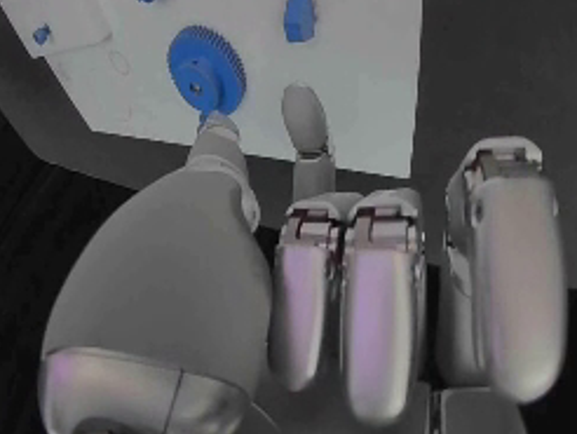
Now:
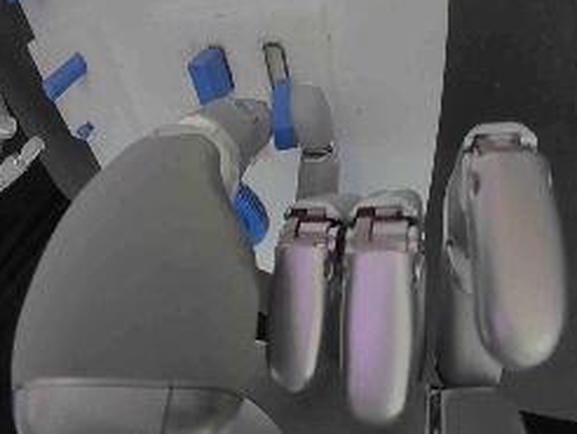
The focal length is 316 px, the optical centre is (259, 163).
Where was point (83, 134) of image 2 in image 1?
[38, 44]
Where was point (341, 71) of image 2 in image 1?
out of view
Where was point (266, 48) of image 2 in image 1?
out of view
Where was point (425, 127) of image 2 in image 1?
out of view
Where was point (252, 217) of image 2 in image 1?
[224, 63]
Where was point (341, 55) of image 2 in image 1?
out of view
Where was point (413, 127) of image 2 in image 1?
out of view
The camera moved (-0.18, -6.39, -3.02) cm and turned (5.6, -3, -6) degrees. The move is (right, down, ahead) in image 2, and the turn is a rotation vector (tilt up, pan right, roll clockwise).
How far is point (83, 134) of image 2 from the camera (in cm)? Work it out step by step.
Match in image 1: (38, 44)
Lens distortion: too large to triangulate
Depth ≈ 28.8 cm
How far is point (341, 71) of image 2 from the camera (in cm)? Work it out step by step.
Match in image 1: out of view, so can't triangulate
Depth ≈ 14.1 cm
